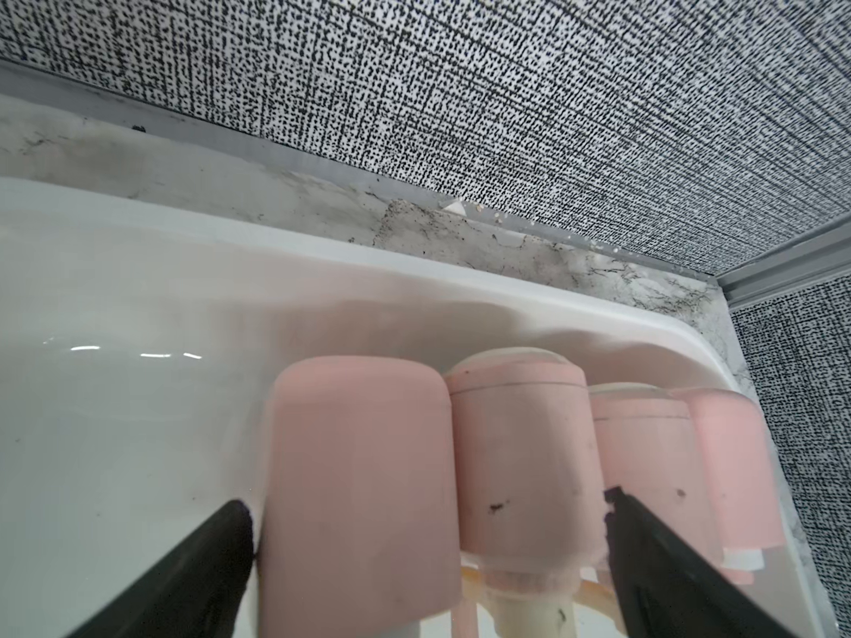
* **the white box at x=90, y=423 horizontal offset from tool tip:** left 12 cm
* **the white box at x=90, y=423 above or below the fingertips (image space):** above
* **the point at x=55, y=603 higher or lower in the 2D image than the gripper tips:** lower
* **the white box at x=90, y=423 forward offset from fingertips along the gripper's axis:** 4 cm
